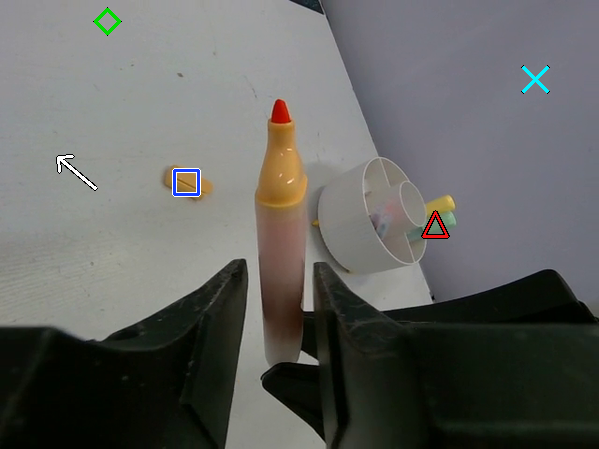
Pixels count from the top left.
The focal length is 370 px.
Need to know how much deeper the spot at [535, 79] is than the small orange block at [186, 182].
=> 20.5cm more distance.
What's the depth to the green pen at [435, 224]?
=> About 50.1cm.
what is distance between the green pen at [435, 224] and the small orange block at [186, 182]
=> Approximately 33.3cm.
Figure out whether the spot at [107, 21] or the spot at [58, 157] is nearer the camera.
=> The spot at [58, 157] is the nearer one.
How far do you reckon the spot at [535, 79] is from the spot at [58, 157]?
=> 65.9cm or so.
